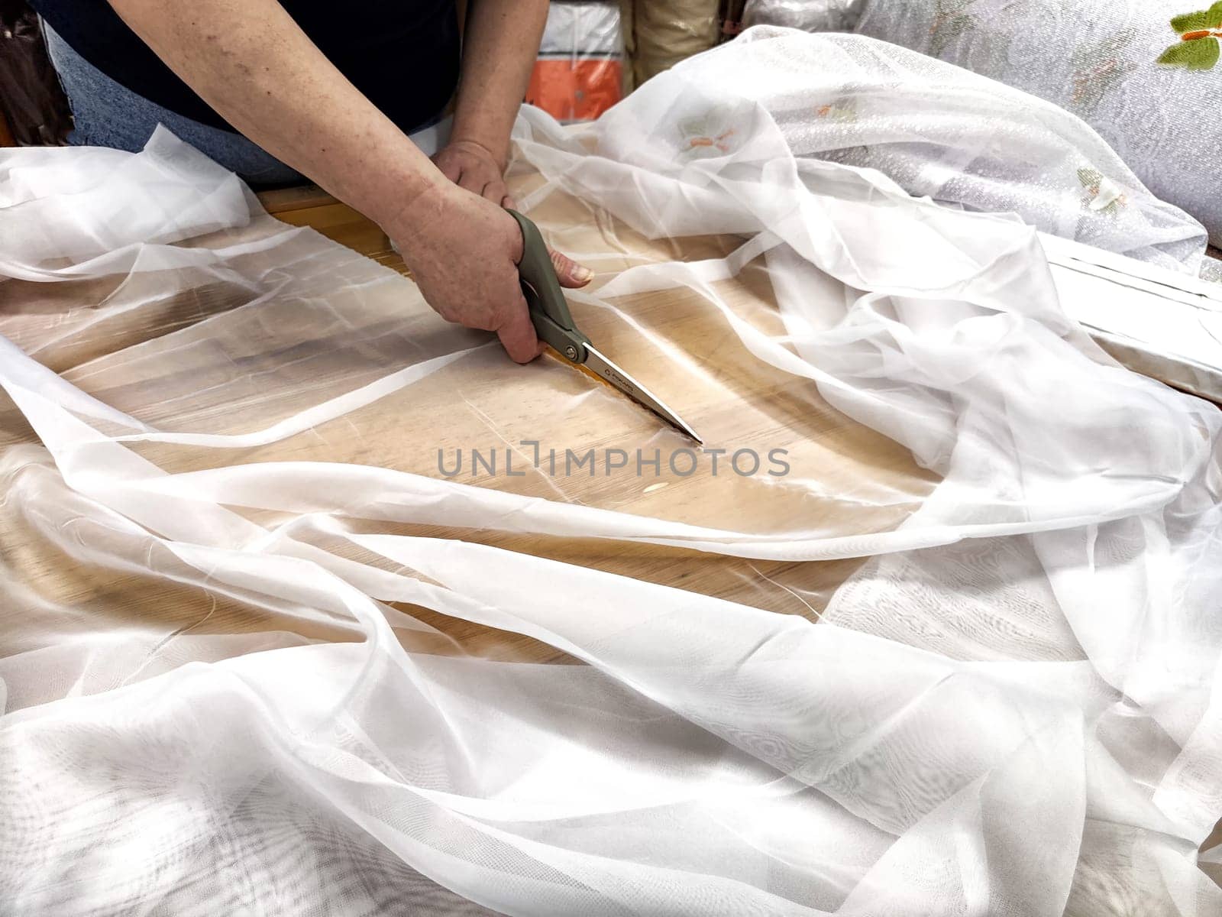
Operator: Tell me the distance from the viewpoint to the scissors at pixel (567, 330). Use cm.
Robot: Approximately 72.4 centimeters.
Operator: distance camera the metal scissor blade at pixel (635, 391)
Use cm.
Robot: About 69.3 centimeters.
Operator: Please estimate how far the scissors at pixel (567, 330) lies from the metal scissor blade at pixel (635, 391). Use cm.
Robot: Estimated: 6.7 centimeters.
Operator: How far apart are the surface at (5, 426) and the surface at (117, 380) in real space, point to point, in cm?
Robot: roughly 7.2 centimeters
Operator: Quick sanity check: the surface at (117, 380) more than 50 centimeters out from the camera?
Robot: Yep
